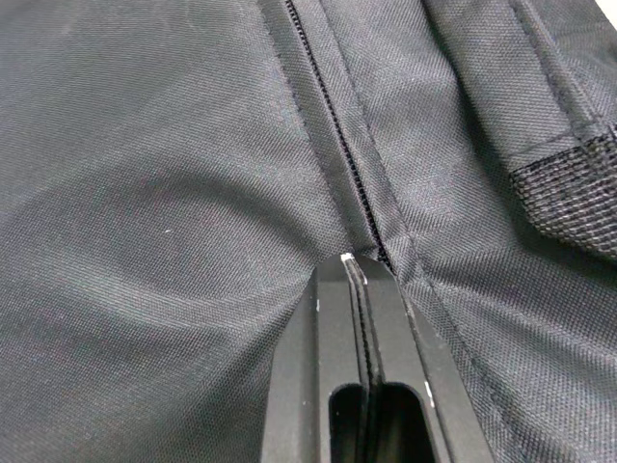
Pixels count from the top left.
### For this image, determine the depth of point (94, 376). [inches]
3.8 in

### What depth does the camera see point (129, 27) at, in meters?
0.126 m

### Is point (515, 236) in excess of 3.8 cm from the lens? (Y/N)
Y

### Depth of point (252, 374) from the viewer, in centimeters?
8.9 cm

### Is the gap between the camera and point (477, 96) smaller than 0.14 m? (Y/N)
Y

